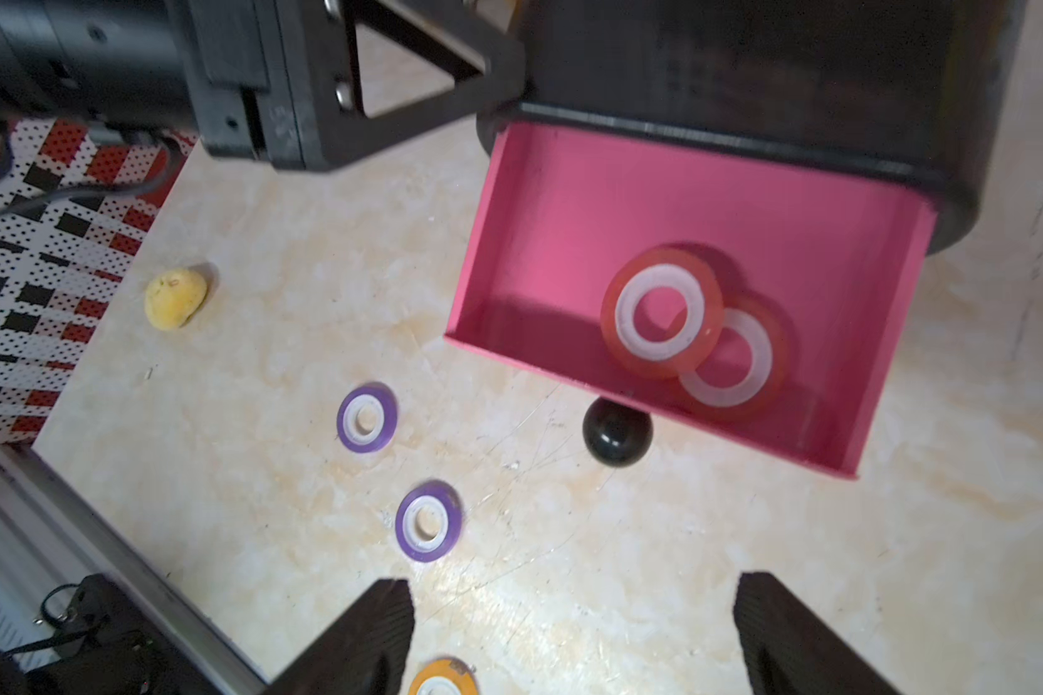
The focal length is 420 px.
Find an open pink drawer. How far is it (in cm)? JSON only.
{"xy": [549, 215], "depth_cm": 21.1}
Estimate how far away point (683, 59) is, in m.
0.166
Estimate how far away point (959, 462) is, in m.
0.272
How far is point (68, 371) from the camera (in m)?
0.478
